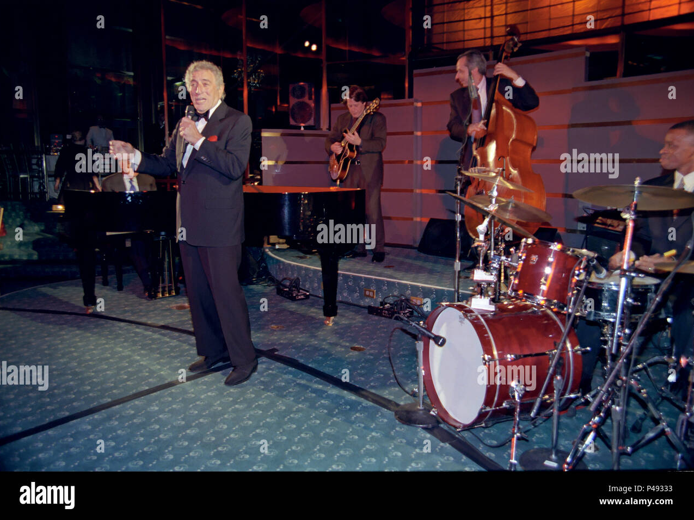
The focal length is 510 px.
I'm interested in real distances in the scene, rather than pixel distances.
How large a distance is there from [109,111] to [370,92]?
5200mm

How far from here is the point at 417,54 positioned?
647 centimetres

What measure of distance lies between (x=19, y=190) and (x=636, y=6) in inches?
384

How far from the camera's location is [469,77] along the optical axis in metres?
4.01

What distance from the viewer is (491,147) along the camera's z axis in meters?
3.83

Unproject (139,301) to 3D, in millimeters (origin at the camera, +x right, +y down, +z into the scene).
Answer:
(-2089, 419, 5102)

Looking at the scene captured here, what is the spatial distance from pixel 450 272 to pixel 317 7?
18.1ft

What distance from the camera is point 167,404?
2.89 m

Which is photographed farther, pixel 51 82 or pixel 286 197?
pixel 51 82

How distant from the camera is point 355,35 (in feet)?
27.7

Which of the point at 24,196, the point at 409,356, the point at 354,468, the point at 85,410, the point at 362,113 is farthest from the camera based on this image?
the point at 24,196

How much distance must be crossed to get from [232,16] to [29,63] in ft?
12.2

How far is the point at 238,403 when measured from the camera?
289 cm

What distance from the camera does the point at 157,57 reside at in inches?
349

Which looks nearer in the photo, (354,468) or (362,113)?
(354,468)

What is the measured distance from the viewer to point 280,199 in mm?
3687

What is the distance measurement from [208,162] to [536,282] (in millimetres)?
1841

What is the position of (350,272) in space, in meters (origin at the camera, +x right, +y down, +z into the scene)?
(0.04, 0.12, 4.93)

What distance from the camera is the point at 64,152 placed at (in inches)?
242

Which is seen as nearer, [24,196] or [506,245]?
[506,245]

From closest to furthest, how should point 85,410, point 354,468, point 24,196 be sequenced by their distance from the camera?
point 354,468, point 85,410, point 24,196

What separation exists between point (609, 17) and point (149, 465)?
5977 mm

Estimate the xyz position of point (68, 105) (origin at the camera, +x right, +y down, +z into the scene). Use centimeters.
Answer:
(-497, -275, 906)
